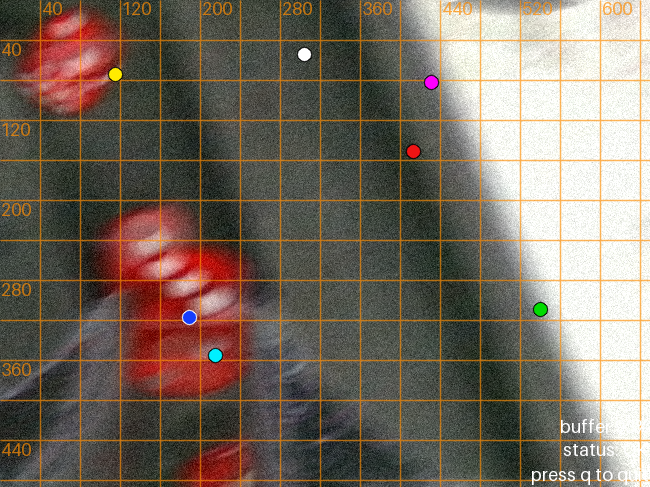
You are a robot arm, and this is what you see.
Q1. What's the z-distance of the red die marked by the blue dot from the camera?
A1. about 13.9 centimeters

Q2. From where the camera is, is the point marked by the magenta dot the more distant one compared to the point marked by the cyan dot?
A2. yes

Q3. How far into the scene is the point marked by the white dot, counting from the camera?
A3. about 24.4 centimeters

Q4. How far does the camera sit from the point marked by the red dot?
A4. about 22.5 centimeters

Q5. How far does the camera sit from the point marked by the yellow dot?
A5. about 21.9 centimeters

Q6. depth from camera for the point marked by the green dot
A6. about 21.8 centimeters

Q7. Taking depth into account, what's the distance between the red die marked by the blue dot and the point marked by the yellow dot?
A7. about 10.3 centimeters

